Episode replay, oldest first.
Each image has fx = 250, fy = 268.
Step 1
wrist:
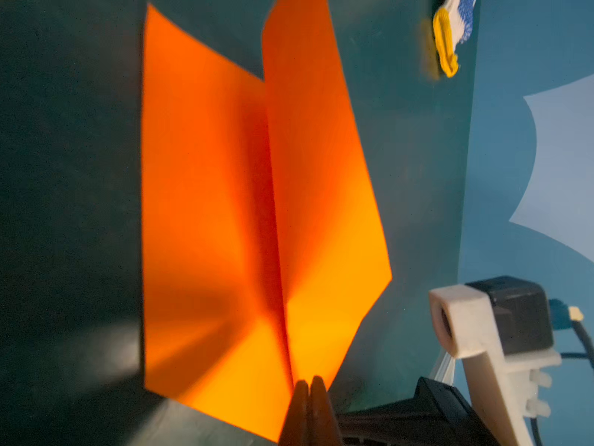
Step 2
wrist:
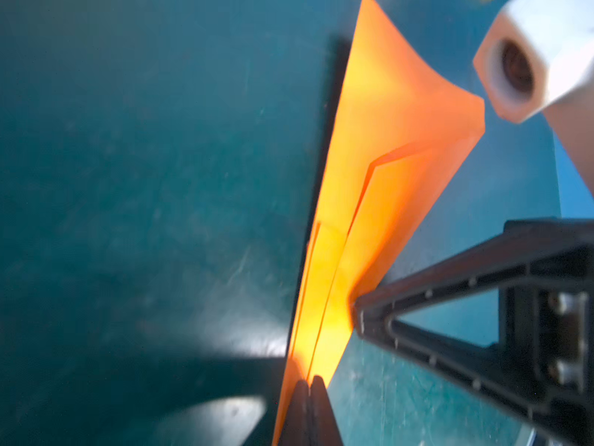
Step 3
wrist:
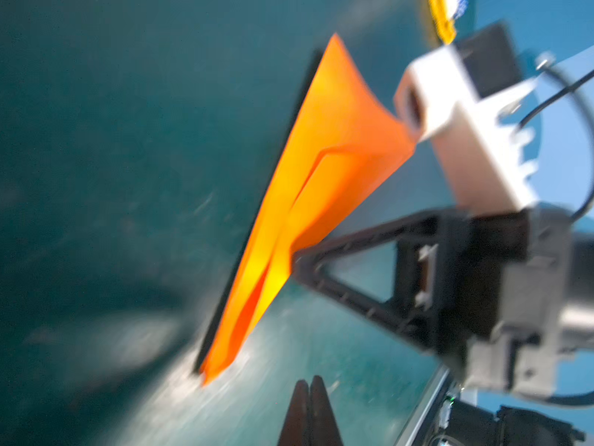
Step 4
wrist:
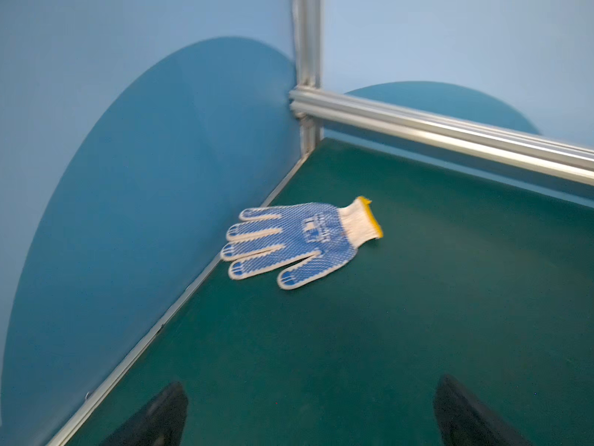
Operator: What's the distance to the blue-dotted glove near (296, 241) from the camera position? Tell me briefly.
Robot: Close to 13.1 inches.
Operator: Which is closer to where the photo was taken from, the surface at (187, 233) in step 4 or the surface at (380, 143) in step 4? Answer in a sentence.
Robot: The surface at (187, 233) in step 4 is in front.
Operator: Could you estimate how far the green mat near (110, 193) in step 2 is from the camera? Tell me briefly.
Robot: About 2.7 inches from the camera.
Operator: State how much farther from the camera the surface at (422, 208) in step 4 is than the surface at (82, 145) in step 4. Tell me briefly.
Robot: Around 5.8 inches deeper.
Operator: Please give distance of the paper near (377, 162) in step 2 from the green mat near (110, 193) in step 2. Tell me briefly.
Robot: Roughly 4.2 inches.
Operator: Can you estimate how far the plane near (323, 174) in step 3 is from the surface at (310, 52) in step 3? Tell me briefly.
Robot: ~2.7 inches
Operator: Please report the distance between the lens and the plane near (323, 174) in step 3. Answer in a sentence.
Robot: The depth is 6.3 inches.
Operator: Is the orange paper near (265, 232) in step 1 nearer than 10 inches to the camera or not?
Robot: yes
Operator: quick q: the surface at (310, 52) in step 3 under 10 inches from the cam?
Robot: yes
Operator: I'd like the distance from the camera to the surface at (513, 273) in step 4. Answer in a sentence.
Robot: The surface at (513, 273) in step 4 sits about 11.3 inches away.
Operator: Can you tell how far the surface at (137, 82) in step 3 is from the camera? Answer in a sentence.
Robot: The surface at (137, 82) in step 3 sits about 3.7 inches away.
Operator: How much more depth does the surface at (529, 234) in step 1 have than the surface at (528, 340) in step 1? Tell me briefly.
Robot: Just about 13.5 inches.
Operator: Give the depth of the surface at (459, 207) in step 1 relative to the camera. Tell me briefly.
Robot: Looks like 17.8 inches.
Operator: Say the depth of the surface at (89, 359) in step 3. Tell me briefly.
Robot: Somewhere near 3.3 inches.
